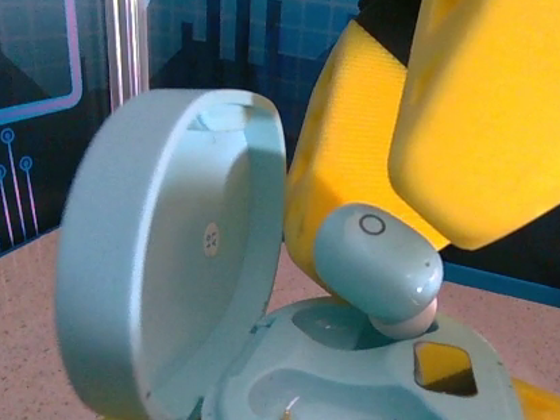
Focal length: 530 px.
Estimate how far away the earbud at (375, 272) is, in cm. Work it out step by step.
True span ≈ 1.4 cm
Edges: (352, 303), (411, 228)
Apparent span = √((411 - 352)² + (303 - 228)²) = 95 px
Distance from the camera = focal length × true span / apparent span = 530 × 1.4 / 95 = 7.8 cm
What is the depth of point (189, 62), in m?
0.73
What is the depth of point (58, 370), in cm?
44.8
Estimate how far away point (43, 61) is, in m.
0.62
